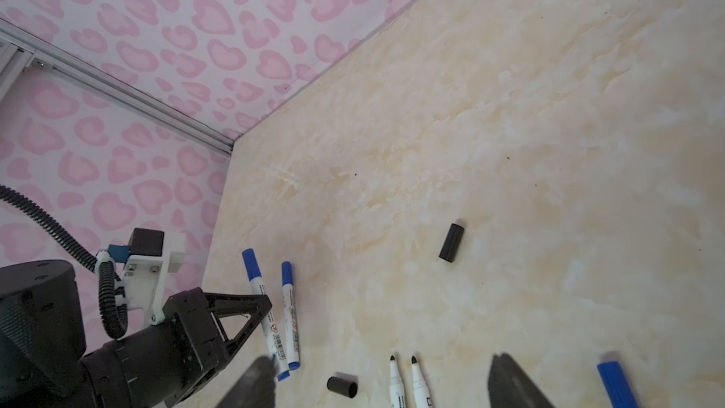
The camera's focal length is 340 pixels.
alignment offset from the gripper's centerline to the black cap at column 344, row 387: Left: 3.4cm; down: 24.4cm.
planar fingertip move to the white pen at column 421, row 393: Right: 3.8cm; down: 19.7cm.
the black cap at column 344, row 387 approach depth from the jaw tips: 16.0cm.
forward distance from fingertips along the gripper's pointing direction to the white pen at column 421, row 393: 12.3cm.
